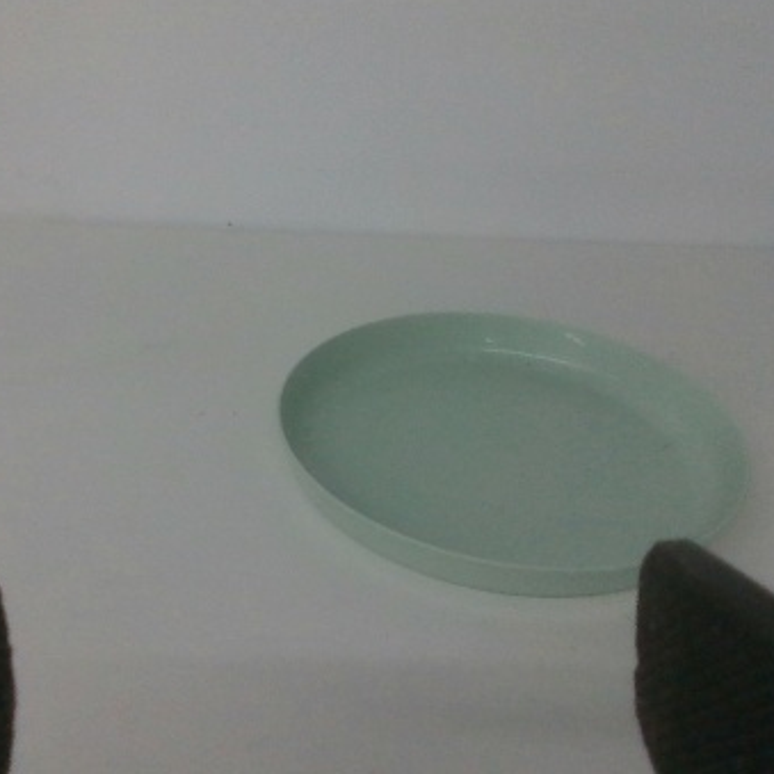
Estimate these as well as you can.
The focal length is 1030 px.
Measured from the fingertips, the mint green bowl @ [510, 450] is 31.7 cm away.
